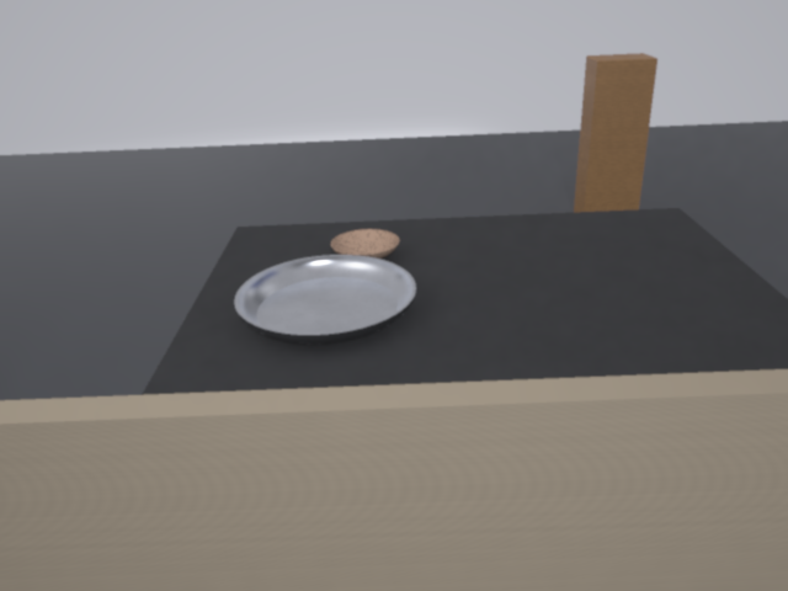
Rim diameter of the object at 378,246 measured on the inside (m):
0.103
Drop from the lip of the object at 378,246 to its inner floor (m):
0.027
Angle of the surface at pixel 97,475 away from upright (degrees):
0
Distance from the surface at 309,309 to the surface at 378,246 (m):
0.225
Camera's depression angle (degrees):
26
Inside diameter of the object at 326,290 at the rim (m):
0.229
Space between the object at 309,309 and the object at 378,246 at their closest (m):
0.009
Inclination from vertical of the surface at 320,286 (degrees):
90
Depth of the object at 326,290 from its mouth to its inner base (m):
0.025
